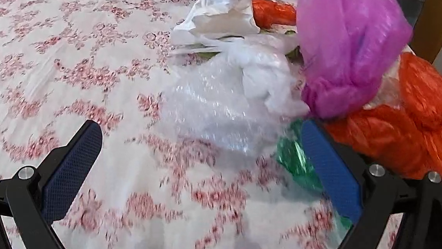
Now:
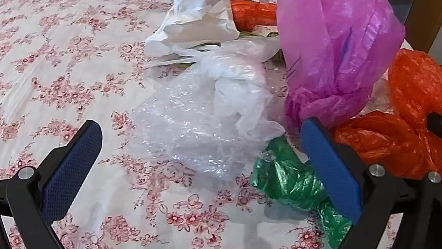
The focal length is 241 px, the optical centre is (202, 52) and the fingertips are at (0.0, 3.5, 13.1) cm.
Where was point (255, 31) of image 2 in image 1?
[272, 29]
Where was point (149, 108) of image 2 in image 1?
[182, 89]
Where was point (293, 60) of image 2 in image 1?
[311, 54]
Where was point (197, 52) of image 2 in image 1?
[222, 42]
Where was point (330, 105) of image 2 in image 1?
[345, 93]
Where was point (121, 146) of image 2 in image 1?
[147, 126]
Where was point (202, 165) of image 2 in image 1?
[229, 143]
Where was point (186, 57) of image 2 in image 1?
[211, 47]
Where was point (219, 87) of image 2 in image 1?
[247, 72]
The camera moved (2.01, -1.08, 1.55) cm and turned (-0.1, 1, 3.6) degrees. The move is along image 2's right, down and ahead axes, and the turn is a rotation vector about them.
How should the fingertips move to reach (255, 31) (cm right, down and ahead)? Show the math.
Same point in image 1: (272, 29)
Lens distortion: too large to triangulate
Depth by eye: about 31.3 cm
Right of the camera = (x - centre x) * depth / focal length = (255 - 202) * 31.3 / 241 = 6.9 cm
Down from the camera = (y - centre y) * depth / focal length = (31 - 52) * 31.3 / 241 = -2.7 cm
From the fingertips = (right, down, depth) - fingertips = (6.9, -2.7, 31.3) - (0.0, 3.5, 13.1) = (6.9, -6.2, 18.2) cm
Would the fingertips close on that exact spot? no
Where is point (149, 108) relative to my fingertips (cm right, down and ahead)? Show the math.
Same point in image 1: (182, 89)
Lens distortion: small
Corrected for the turn = (182, 89) rotated by (0.1, -1, -3.6) degrees = (180, 90)
Shift in x = 180 - 149 = 31 px
Pixels from centre = 180 - 202 = -22 px
Depth = (focal length * move right - pixels from centre * move ahead) / shift = (241 * 2.01 - (-22) * 1.55) / 31 = (484.41 - (-34.1)) / 31 = 518.51 / 31 = 16.7 cm
Right of the camera: about -3.8 cm
Down from the camera: about 4.1 cm
From the fingertips = (right, down, depth) - fingertips = (-3.8, 4.1, 16.7) - (0.0, 3.5, 13.1) = (-3.8, 0.6, 3.6) cm
Would the fingertips close on that exact spot? no
